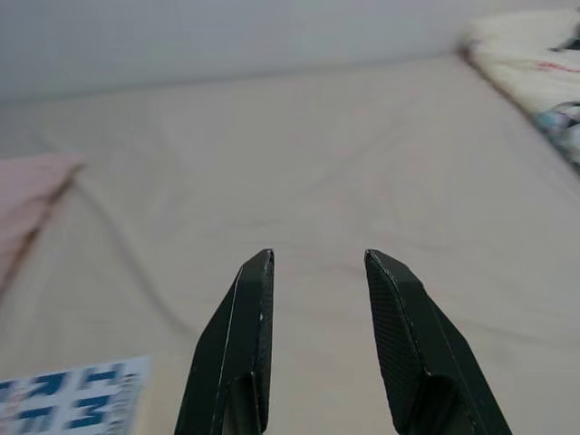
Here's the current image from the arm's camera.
Q: Please verify whether the lens is less than 25 cm from the spot at pixel (478, 229). (yes/no)
A: No.
Q: I'm trying to tell which is farther from the camera, the spot at pixel (297, 93) or the spot at pixel (222, 303).
A: The spot at pixel (297, 93).
Q: What's the z-distance of the spot at pixel (431, 74) from the camera?
A: About 86.9 cm.
Q: What's the spatial distance between the spot at pixel (333, 24) and the spot at pixel (297, 93)?
A: About 19.5 cm.
Q: At what distance from the camera does the spot at pixel (333, 24) appear?
A: About 87.6 cm.
Q: Work out how far the spot at pixel (141, 142) is from the camera's viewpoint.
A: About 78.0 cm.
